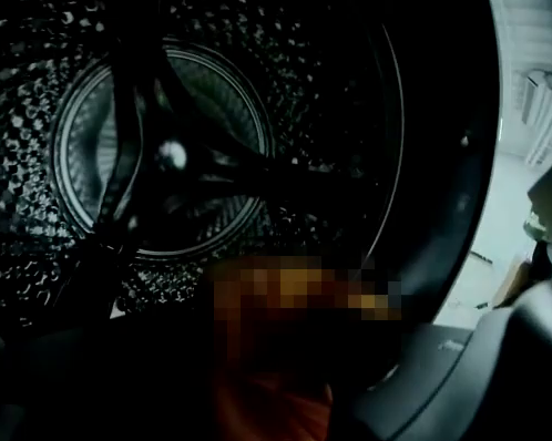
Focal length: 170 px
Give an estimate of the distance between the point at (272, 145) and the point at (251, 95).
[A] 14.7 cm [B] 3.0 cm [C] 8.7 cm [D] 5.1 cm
A

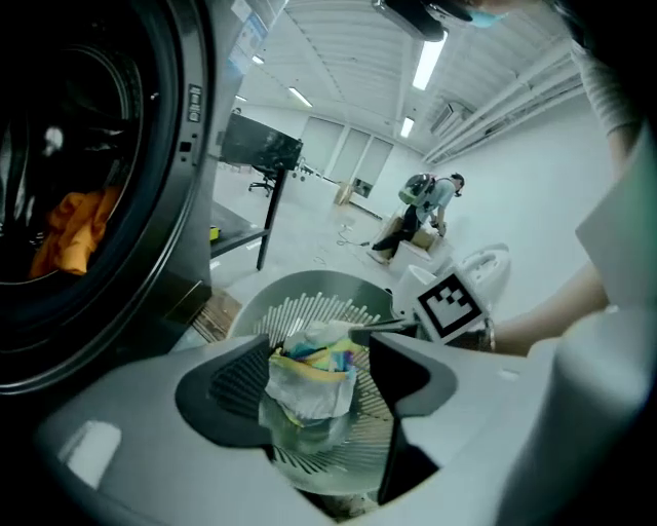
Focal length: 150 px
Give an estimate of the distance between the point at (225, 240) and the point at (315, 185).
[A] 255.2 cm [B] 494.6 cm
A

